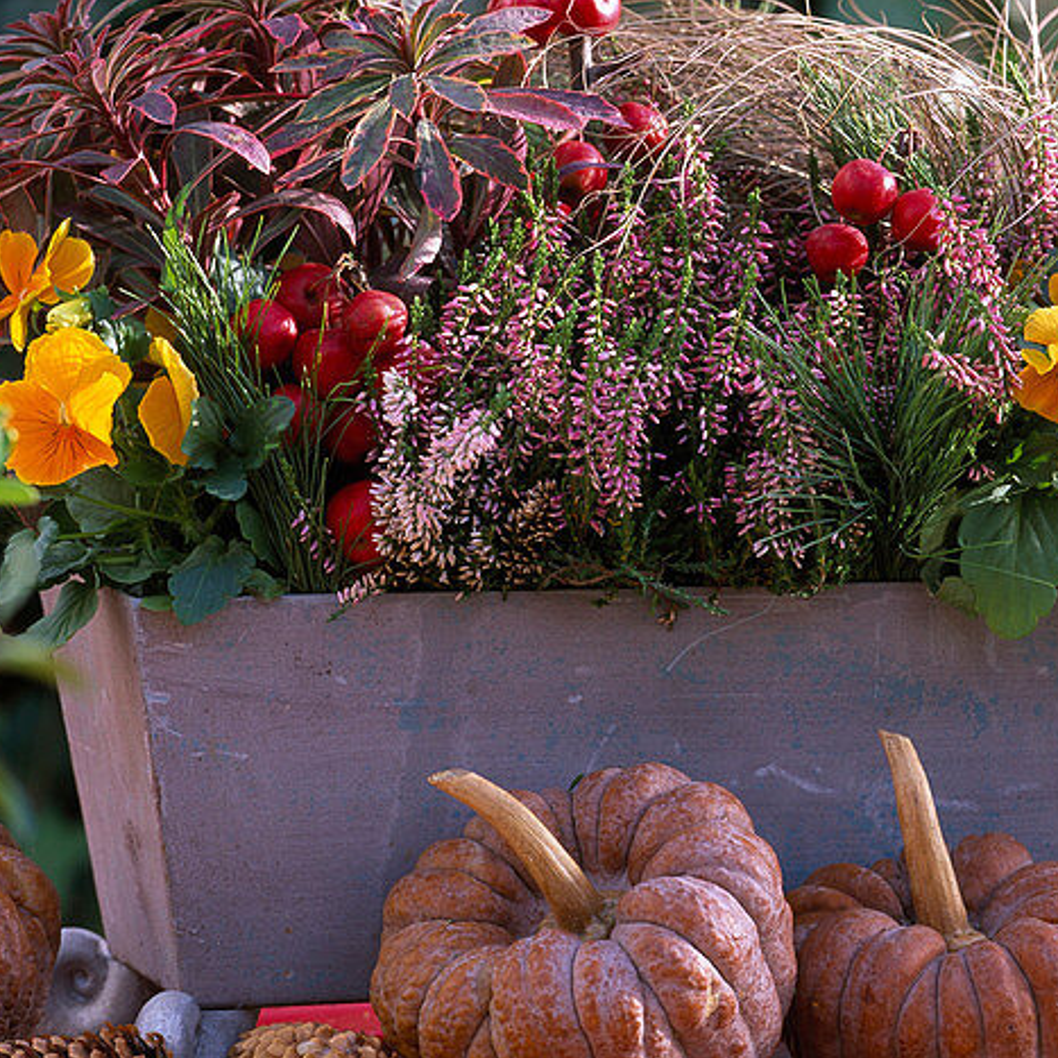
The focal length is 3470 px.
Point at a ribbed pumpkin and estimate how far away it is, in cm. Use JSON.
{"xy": [590, 959], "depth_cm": 103.8}
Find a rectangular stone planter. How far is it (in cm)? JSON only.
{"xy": [1034, 746], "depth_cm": 117.4}
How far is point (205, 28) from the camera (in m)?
1.154
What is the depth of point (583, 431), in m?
1.099
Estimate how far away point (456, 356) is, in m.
1.112
